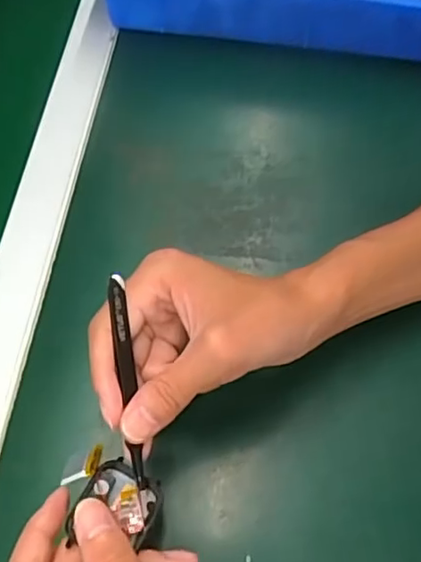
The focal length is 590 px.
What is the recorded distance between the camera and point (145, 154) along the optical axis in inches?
18.65

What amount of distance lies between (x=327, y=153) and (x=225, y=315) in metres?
0.240

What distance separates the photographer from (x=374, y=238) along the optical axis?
0.352 m

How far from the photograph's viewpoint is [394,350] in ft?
1.263

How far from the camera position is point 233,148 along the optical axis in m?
0.477

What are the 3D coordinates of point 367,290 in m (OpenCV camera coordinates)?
(0.091, 0.006, 0.338)

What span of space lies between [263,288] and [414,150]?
0.242 meters

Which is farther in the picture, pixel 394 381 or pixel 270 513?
pixel 394 381

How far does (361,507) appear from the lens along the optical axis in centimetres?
33.8

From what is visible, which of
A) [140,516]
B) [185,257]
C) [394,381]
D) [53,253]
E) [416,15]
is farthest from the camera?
[416,15]

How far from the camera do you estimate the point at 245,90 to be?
1.678ft

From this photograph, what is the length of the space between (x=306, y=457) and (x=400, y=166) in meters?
0.250

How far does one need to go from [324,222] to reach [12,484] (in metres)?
0.280

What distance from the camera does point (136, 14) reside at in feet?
1.730

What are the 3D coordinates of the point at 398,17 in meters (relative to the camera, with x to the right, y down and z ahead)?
(0.151, -0.210, 0.483)

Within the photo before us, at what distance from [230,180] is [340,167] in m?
0.091

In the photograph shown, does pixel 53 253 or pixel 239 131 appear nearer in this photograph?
pixel 53 253

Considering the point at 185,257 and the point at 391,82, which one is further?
the point at 391,82

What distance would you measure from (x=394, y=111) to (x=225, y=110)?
14.3cm

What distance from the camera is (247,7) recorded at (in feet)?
1.631

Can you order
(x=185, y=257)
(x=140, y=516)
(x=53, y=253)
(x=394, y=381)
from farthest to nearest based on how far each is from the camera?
(x=53, y=253) > (x=394, y=381) > (x=185, y=257) > (x=140, y=516)

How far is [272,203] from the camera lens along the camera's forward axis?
1.483 feet

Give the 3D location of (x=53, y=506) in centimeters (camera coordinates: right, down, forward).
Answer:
(-7.5, 10.7, 27.9)
